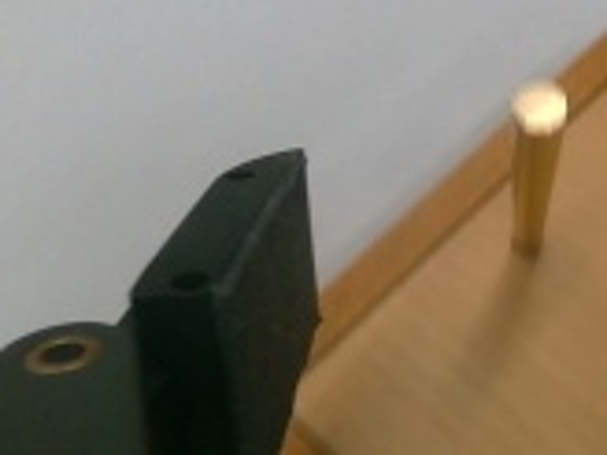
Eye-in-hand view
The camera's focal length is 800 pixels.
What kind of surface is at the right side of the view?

It's a light brown wooden surface with a darker wooden edge along it.

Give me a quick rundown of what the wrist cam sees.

A black gripper finger fills the lower left, with a rounded dark part and a brass-coloured ring beside it. To the right, a shiny gold-coloured peg stands upright on a light wooden surface with a raised wooden edge. Behind that is a plain pale grey area.

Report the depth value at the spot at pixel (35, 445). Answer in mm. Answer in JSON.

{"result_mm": 66}

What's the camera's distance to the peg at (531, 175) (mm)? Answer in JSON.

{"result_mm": 129}

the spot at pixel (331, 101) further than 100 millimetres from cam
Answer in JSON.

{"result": true}

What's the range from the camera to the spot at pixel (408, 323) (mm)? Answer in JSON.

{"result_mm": 156}

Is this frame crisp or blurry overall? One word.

Blurry

